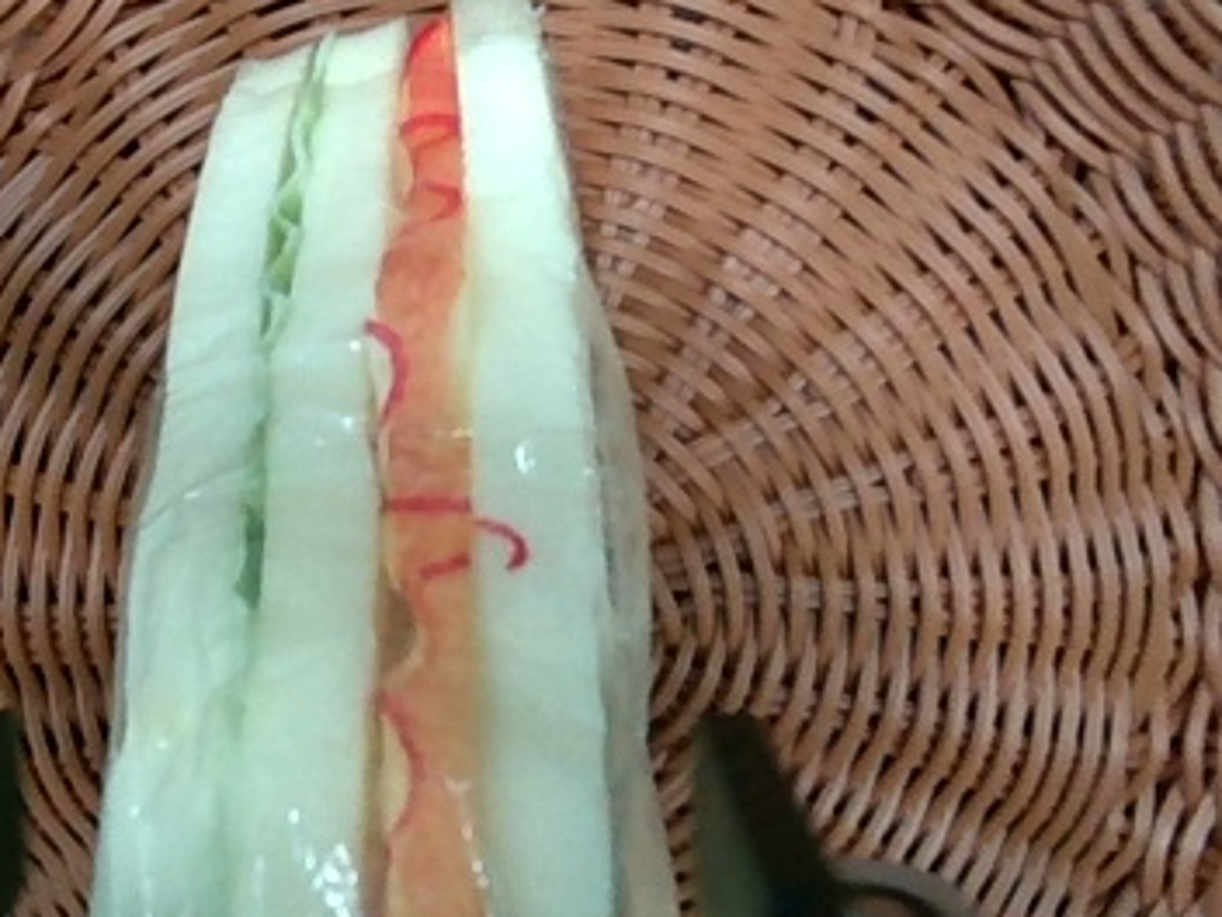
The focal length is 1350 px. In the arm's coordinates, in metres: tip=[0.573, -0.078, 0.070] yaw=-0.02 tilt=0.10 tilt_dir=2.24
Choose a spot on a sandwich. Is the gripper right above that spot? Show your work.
Sandwich: pixel (394, 620)
Spot straight below the gripper: (367, 751)
Error right in the picture ≈ 0.006 m
Error up in the picture ≈ 0.025 m
Picture right, in the arm's axes = (cos(yaw), sin(yaw)) = (cos(-0.02), sin(-0.02)) = (1.000, -0.020)
Picture up, in the arm's axes = (-sin(yaw), cos(yaw)) = (0.020, 1.000)
Move = error right × picture right + error up × picture up = 0.006 × (1.000, -0.020) + 0.025 × (0.020, 1.000) = (0.007, 0.025) m
Goal = tip + move = (0.573, -0.078) + (0.007, 0.025) = (0.580, -0.053) m
Length of the move = √(0.007² + 0.025²) = 0.026 m
Lined up (within 0.02 m)? 0.026 ≥ 0.02, so no
